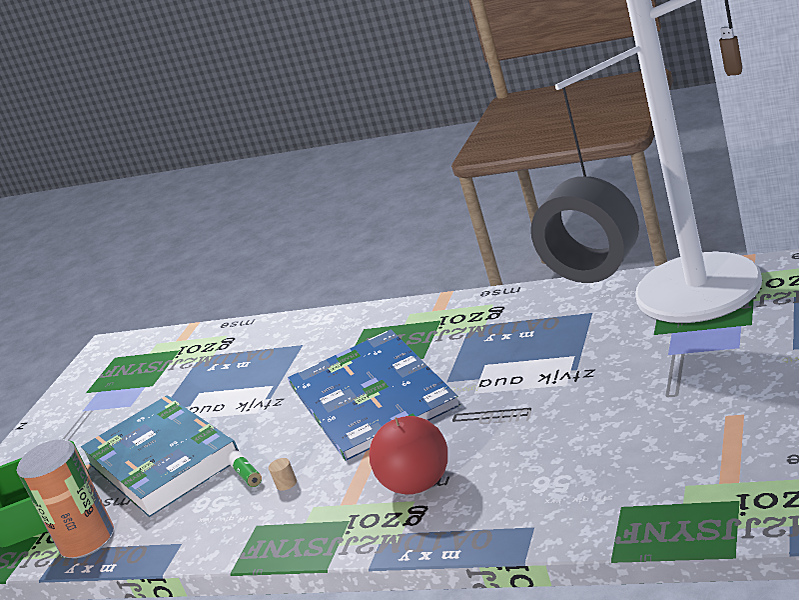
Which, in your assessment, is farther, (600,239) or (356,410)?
(600,239)

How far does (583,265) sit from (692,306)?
0.154 m

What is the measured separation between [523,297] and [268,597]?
1006 millimetres

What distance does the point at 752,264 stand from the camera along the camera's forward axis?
1.502m

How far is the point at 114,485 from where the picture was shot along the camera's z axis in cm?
150.9

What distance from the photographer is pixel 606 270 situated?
1.377 metres

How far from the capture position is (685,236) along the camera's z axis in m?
1.465

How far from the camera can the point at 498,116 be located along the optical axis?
290.4cm

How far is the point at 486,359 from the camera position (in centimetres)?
151.6

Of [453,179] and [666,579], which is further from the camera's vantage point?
[453,179]

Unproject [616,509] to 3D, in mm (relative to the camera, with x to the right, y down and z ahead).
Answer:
(209, 201, 1201)

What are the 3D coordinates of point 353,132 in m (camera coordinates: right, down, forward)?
(-0.166, -0.597, 4.454)

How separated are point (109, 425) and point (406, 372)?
421mm

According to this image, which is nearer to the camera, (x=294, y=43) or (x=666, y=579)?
(x=666, y=579)

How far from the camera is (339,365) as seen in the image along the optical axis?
5.191 feet

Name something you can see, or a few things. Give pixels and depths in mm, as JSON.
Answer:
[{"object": "cylinder", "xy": [283, 474], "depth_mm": 1386}, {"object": "can", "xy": [65, 498], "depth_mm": 1358}]

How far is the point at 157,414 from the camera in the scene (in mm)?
1578

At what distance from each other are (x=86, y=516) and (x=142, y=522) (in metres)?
0.071
